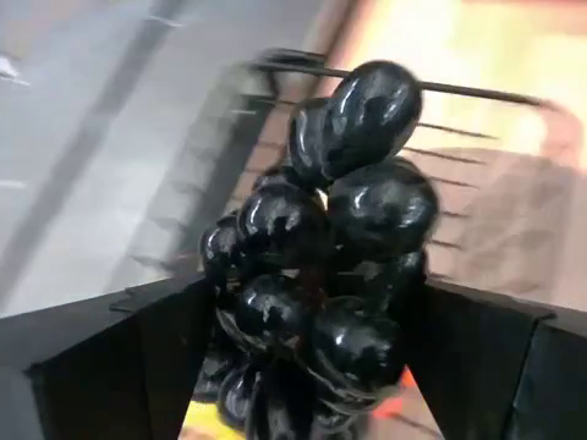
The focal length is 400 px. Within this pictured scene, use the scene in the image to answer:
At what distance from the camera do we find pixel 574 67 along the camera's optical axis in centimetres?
42.6

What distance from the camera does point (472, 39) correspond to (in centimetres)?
47.6

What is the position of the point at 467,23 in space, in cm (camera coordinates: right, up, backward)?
(20.9, 23.7, -48.9)

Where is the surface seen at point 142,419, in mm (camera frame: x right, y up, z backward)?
(-25, -32, -62)

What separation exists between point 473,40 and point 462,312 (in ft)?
1.603

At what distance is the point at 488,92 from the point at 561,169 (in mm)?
109

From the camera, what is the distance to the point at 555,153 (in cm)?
38.9

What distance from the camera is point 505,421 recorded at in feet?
0.227

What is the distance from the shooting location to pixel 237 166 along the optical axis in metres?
0.460

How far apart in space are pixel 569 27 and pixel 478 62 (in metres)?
0.098

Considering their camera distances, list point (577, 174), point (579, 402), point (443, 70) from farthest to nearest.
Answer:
point (443, 70) → point (577, 174) → point (579, 402)

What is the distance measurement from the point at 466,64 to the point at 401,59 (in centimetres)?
7.3

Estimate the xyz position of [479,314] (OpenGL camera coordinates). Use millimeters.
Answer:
(35, -18, -76)

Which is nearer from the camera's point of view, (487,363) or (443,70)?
(487,363)

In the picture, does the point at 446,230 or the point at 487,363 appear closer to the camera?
the point at 487,363

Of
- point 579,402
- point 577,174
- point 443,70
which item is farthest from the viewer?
point 443,70

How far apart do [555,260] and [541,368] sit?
335mm

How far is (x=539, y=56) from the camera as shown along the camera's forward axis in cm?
44.3

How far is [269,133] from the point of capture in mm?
470

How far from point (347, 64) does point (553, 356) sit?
49.6 cm

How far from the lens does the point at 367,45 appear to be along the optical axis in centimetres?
51.4

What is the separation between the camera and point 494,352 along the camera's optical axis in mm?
72

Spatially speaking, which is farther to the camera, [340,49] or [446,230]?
[340,49]
